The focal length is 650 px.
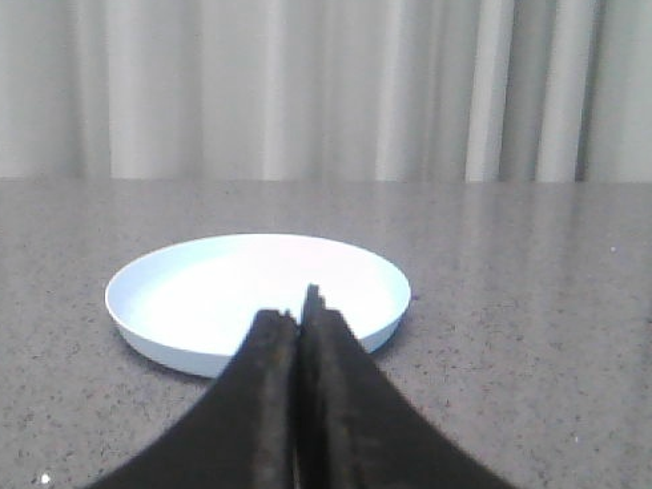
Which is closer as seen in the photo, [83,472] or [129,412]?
[83,472]

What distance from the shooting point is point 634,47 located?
0.75m

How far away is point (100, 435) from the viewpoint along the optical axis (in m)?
0.29

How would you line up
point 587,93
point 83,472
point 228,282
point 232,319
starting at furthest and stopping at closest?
point 587,93 > point 228,282 > point 232,319 > point 83,472

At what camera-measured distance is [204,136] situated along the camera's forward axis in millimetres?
742

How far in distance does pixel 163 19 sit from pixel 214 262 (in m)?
0.35

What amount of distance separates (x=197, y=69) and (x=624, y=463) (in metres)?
0.58

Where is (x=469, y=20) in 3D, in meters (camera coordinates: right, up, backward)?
(0.159, 0.249, -0.720)

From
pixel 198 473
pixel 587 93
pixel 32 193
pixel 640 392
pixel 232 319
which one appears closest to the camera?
pixel 198 473

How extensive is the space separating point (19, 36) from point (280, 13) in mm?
282

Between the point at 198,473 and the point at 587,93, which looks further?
the point at 587,93

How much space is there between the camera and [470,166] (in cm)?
76.6

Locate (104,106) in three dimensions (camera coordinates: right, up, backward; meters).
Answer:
(-0.251, 0.156, -0.726)

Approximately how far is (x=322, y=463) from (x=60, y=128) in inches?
28.68

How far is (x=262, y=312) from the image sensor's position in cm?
11.9

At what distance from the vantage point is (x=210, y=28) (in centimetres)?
70.2

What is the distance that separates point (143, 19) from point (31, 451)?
526 mm

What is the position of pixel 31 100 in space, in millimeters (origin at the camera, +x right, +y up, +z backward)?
(-328, 160, -710)

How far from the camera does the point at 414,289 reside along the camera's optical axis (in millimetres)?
458

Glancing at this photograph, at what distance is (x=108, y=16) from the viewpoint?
0.69 metres

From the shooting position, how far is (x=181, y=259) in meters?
0.46

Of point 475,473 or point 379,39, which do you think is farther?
point 379,39

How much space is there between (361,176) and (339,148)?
0.04 m
